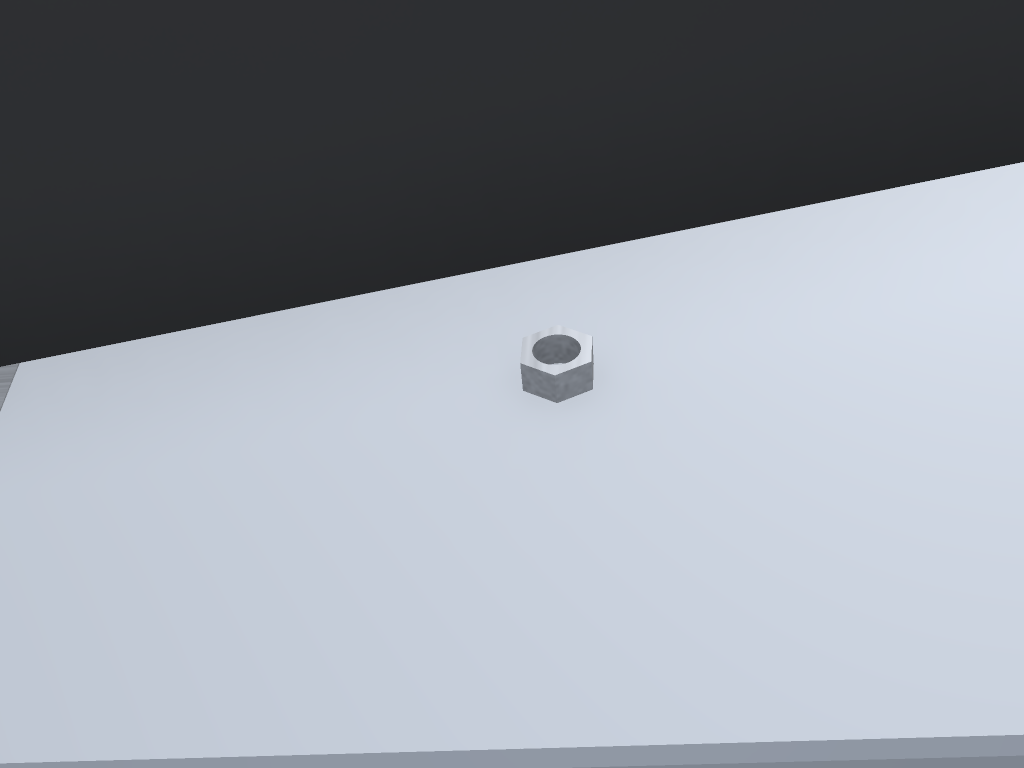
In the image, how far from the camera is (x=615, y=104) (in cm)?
27.8

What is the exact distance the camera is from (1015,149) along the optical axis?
1.008 ft

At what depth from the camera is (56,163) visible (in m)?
0.26

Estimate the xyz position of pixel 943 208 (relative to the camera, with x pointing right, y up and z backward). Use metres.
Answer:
(0.089, 0.036, -0.300)

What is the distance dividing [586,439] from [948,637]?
0.232 feet

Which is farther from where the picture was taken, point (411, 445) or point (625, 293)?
point (625, 293)

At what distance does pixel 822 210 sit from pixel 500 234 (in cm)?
6.9

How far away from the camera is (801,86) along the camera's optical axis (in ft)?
0.94

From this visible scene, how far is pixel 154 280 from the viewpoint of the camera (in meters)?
0.28

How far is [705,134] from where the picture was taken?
0.942 feet

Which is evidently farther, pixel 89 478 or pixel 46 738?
pixel 89 478

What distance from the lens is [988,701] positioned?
204 mm

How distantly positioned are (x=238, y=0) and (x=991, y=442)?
149 millimetres

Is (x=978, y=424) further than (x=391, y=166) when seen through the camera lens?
No

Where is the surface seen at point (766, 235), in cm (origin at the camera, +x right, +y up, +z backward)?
(5.2, 3.1, -29.7)

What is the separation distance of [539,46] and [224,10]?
0.189 ft

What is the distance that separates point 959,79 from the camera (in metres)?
0.29
